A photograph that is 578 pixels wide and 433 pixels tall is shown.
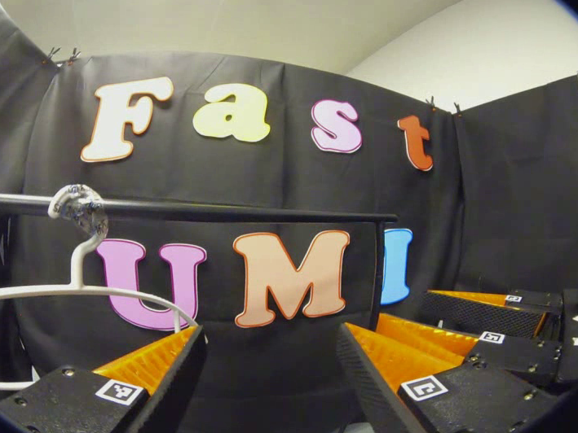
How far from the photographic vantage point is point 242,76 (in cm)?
61.1

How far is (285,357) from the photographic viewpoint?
2.007 ft

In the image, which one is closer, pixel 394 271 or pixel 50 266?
pixel 50 266

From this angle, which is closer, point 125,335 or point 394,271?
point 125,335

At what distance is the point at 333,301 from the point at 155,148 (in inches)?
24.71

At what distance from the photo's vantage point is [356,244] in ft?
2.343

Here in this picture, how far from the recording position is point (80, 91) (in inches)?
15.25

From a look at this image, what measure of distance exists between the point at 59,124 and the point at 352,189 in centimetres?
76.1

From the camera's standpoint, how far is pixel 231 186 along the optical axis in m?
0.584

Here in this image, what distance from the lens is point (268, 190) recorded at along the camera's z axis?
0.620 m

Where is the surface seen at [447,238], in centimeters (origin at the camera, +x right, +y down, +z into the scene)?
(54.2, 8.9, 77.2)

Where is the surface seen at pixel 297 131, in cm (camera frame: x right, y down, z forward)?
(2.6, -25.5, 65.4)

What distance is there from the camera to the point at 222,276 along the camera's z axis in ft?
1.857

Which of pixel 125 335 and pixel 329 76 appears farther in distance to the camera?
pixel 329 76

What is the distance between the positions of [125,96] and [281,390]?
982 millimetres

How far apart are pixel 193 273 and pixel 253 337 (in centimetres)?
24.0

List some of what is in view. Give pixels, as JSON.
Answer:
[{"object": "dark horizontal rail", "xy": [205, 208]}, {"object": "white hanger", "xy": [69, 290]}]

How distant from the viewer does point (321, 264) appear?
0.651 m
